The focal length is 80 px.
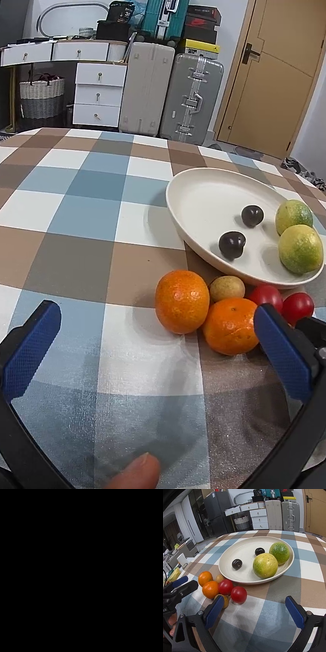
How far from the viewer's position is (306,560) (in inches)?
6.89

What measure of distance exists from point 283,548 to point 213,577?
0.709 feet

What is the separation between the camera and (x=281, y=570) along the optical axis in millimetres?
168

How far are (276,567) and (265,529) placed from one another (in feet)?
6.28

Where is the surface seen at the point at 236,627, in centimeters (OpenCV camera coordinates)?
(-1.8, 10.5, 11.3)

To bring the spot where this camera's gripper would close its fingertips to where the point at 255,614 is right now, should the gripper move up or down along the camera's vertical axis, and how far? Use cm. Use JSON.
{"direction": "down", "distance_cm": 3.5}

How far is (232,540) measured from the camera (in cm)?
40.3

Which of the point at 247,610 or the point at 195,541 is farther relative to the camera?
the point at 195,541

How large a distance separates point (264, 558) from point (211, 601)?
6.28 inches

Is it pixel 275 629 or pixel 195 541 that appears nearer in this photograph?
pixel 275 629

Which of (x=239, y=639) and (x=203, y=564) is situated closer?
(x=239, y=639)

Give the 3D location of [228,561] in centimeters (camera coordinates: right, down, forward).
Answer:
(-5.2, -3.0, 24.5)

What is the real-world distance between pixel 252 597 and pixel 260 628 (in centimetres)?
6.3

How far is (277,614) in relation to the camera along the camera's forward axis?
110mm

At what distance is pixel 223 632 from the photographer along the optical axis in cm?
11.1

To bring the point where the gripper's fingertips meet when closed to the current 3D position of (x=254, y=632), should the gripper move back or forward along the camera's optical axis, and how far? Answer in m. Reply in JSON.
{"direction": "back", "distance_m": 0.027}

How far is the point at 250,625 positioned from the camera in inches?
4.37

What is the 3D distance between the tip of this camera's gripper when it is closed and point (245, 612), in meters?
0.04

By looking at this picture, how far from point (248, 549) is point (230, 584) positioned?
0.531 ft

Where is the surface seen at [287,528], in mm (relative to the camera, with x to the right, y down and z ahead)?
(888, -940, 1307)

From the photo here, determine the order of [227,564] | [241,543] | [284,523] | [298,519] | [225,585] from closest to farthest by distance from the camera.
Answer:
[225,585] → [227,564] → [241,543] → [298,519] → [284,523]

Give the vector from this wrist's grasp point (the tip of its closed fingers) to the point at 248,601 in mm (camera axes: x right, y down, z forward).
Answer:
(-11, 17, 22)

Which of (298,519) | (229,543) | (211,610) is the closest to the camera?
(211,610)

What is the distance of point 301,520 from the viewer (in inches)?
54.37

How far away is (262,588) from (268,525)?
5.999 ft

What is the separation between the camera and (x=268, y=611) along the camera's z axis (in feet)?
0.39

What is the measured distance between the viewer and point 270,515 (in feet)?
4.25
